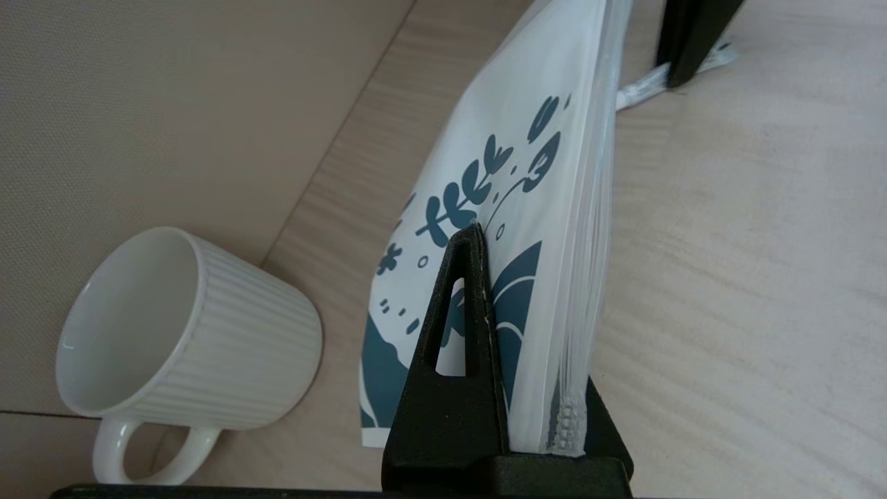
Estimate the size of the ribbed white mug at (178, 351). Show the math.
True size ≈ 11.7 cm
Endpoints: (112, 252), (230, 429)
Apparent size = √((230 - 112)² + (429 - 252)²) = 213 px
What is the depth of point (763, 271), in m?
0.206
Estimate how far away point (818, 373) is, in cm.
18.4
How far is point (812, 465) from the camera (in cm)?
17.4
